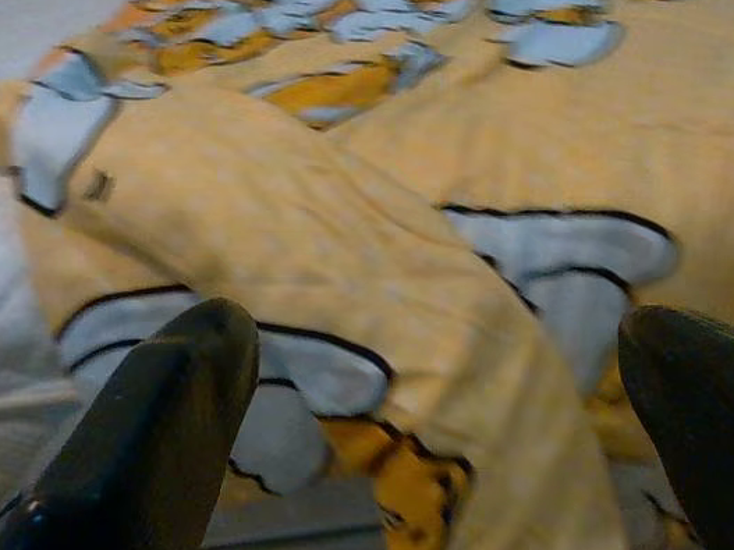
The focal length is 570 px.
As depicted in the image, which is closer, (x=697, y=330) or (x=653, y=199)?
(x=697, y=330)

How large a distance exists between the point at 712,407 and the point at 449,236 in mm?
280

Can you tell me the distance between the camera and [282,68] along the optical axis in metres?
0.51

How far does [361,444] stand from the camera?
32.0 cm

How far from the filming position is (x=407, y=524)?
0.32m

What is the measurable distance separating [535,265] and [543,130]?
0.10 meters

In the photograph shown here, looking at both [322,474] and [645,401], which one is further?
[322,474]

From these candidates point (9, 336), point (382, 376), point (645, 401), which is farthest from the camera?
point (9, 336)

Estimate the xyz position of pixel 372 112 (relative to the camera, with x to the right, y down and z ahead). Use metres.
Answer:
(0.005, -0.123, 0.422)

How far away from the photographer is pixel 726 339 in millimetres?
77

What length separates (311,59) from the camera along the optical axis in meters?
0.52

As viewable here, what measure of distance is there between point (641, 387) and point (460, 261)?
24.6 centimetres

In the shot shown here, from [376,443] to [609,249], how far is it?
0.619ft

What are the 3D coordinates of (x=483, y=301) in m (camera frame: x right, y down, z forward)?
(0.069, 0.016, 0.329)

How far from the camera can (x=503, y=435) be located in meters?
0.32

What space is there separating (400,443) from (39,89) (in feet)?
1.16

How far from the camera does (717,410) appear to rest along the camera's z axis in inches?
2.82

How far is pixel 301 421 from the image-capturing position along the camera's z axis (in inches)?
15.03

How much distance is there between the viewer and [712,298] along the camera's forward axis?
0.35m

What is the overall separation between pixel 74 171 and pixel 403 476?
0.28m

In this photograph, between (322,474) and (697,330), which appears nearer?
(697,330)

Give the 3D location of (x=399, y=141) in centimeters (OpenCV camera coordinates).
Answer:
(2.3, -9.5, 39.6)

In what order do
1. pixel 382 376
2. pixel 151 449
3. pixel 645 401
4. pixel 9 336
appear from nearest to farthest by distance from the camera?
pixel 151 449, pixel 645 401, pixel 382 376, pixel 9 336
